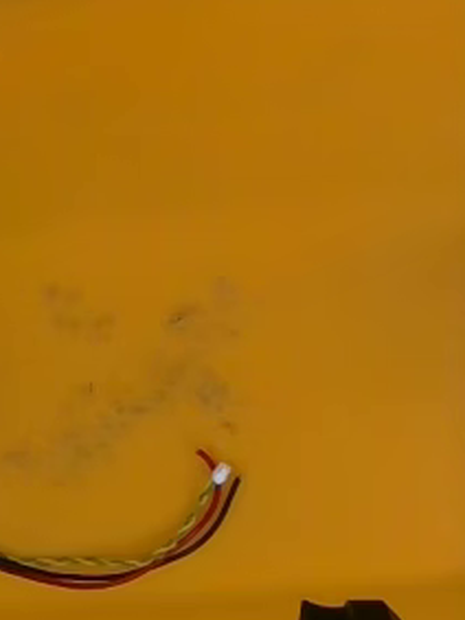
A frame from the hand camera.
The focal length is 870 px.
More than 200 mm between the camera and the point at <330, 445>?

yes

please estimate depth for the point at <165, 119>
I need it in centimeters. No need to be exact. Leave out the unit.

22

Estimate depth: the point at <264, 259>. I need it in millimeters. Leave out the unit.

249

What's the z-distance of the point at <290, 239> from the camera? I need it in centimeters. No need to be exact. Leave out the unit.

25

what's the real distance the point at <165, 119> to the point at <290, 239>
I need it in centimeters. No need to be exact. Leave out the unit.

5

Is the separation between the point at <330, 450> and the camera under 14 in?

yes

